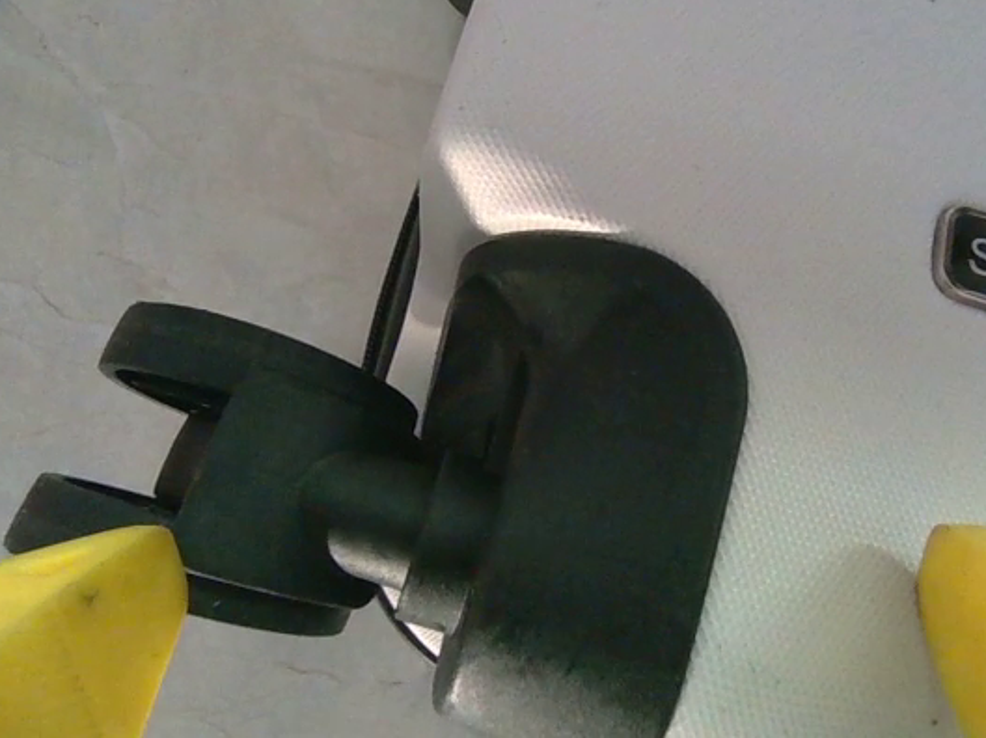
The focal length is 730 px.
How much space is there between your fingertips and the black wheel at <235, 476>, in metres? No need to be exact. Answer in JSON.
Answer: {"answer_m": 0.05}
